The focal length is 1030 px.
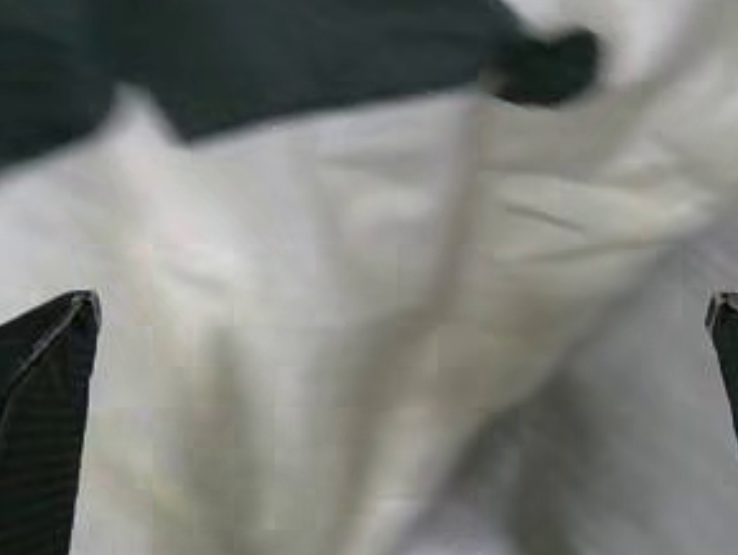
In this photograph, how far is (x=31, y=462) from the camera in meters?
0.086

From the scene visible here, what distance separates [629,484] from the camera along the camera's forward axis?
612 millimetres

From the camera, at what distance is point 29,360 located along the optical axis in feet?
0.300

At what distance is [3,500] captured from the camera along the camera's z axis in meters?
0.080

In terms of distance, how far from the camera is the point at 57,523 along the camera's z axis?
91 millimetres
